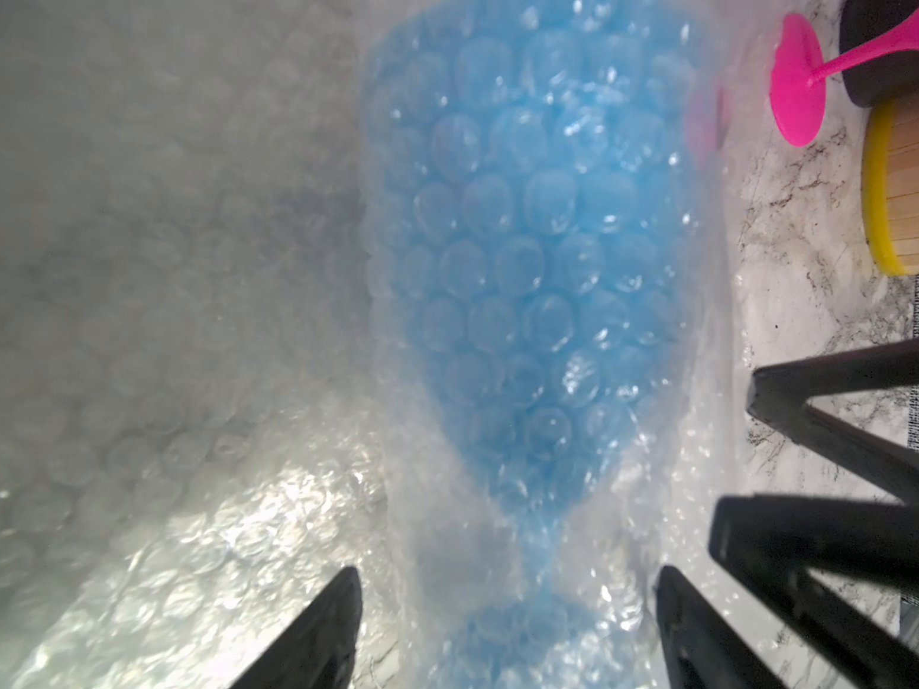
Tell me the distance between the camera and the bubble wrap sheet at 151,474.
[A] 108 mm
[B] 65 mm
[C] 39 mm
A

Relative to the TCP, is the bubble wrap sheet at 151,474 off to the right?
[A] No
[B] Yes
A

